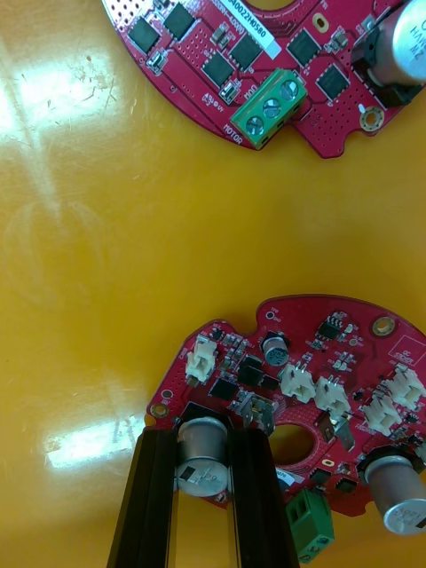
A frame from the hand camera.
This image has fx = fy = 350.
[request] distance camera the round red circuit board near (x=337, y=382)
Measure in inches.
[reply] 3.9 inches.
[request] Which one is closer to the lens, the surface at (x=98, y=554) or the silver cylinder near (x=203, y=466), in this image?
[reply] The silver cylinder near (x=203, y=466).
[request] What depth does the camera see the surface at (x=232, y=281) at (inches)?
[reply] 4.1 inches.
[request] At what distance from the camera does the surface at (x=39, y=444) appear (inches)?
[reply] 4.5 inches.
